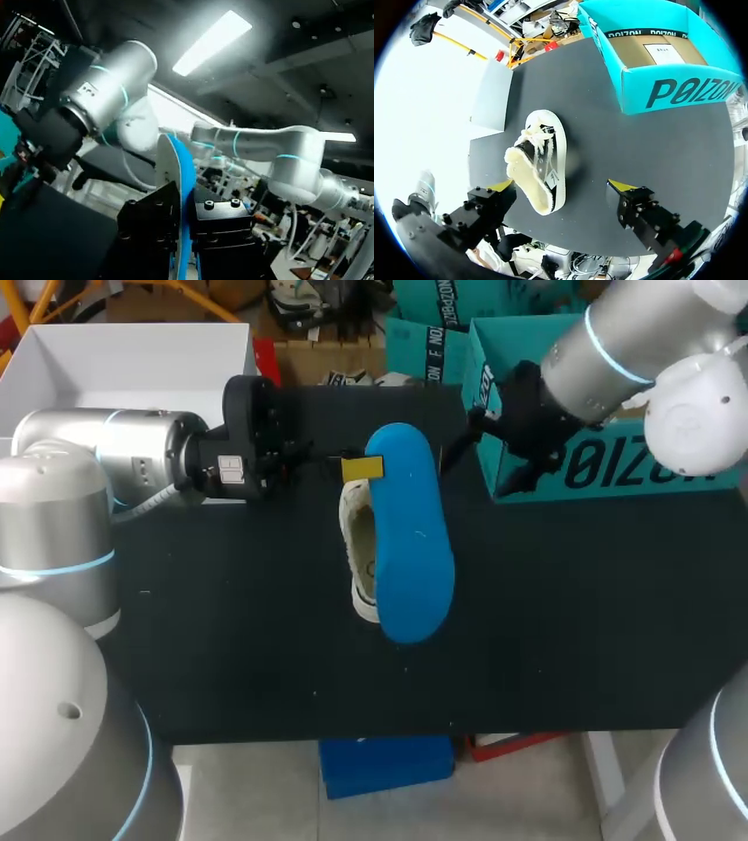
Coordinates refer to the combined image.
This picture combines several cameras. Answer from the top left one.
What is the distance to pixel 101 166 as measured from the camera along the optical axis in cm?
137.8

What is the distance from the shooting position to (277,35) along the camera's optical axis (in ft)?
6.572

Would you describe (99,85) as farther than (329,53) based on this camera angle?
No

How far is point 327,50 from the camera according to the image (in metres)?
1.554

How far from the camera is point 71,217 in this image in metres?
0.547

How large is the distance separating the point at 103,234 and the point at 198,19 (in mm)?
2803

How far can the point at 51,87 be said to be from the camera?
1.476 m

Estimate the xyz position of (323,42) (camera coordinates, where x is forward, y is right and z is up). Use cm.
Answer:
(150.3, 153.6, 101.2)

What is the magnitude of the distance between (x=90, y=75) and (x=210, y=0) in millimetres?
2412

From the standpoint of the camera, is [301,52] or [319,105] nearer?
[301,52]

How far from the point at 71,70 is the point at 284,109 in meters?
3.838

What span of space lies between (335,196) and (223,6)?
2.414 m

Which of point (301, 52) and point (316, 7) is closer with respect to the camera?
point (316, 7)

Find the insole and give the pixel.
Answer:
[176,164]

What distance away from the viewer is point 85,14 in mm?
3021

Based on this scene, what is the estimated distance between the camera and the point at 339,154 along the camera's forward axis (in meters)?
3.641

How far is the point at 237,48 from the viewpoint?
2639mm

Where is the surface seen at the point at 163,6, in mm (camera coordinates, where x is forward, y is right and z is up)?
(2370, -349, 2007)
